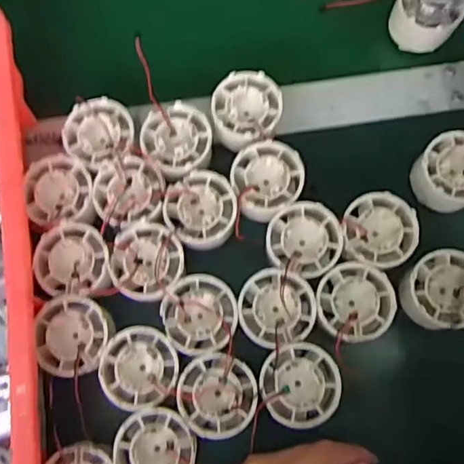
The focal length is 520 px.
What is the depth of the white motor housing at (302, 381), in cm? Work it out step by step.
Edges: (300, 341), (300, 429)
Real size ≈ 5.9 cm
Size in the image = 429 - 341 = 88 px
Distance from the camera = focal length × real size / size in the image = 520 × 5.9 / 88 = 34.9 cm
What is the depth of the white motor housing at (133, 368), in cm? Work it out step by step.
Edges: (136, 325), (136, 411)
Real size ≈ 5.8 cm
Size in the image = 411 - 325 = 86 px
Distance from the camera = focal length × real size / size in the image = 520 × 5.8 / 86 = 35.1 cm
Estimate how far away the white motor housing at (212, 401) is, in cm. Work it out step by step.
Edges: (217, 352), (217, 440)
Real size ≈ 5.9 cm
Size in the image = 440 - 352 = 88 px
Distance from the camera = focal length × real size / size in the image = 520 × 5.9 / 88 = 34.9 cm
